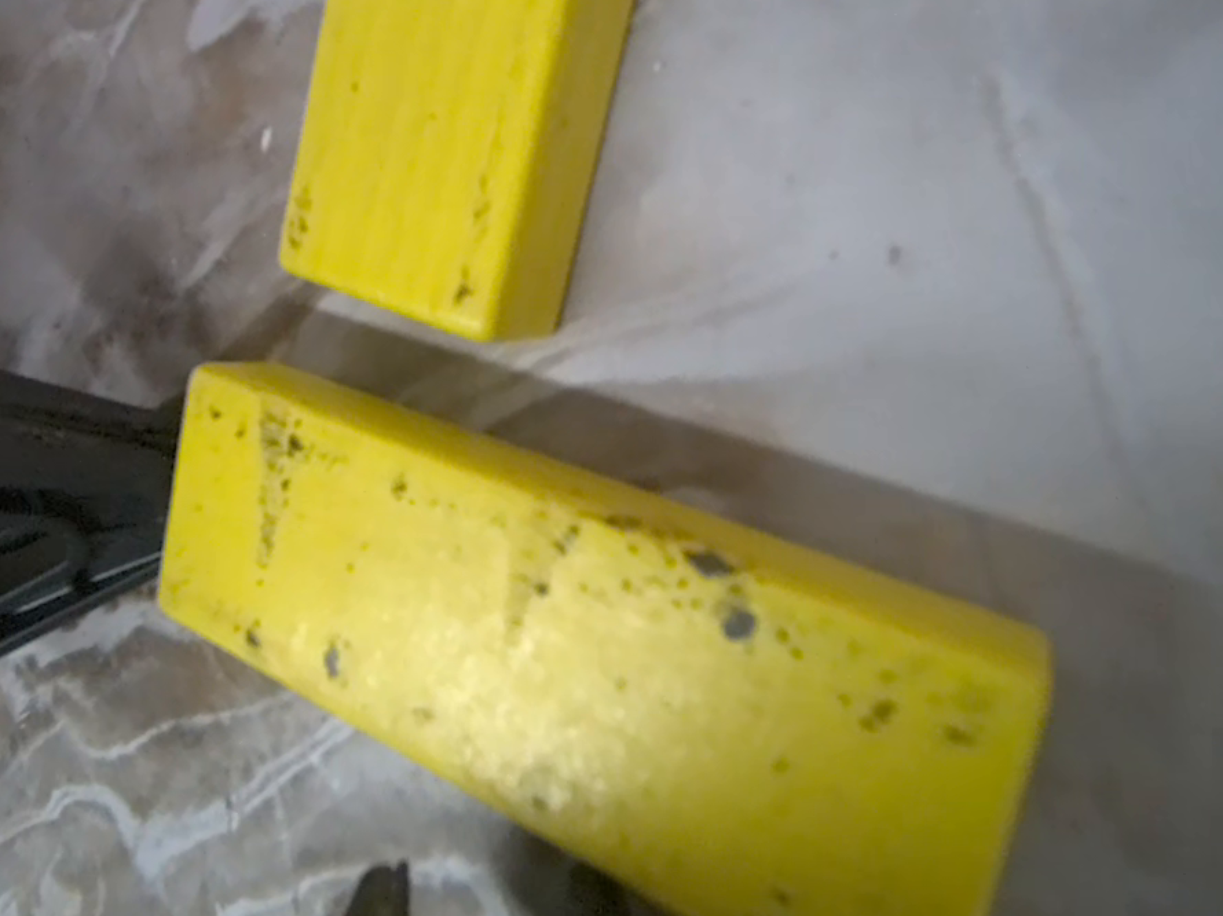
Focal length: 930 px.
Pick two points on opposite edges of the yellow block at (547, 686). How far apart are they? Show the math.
True span: about 8.5 cm
Opposite edges: (166, 551), (1005, 848)
Span in pixels = sqrt((1005 - 166)^2 + (848 - 551)^2) = 890 px
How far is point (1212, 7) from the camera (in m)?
0.070
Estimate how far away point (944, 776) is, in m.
0.067
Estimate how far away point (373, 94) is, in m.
0.093
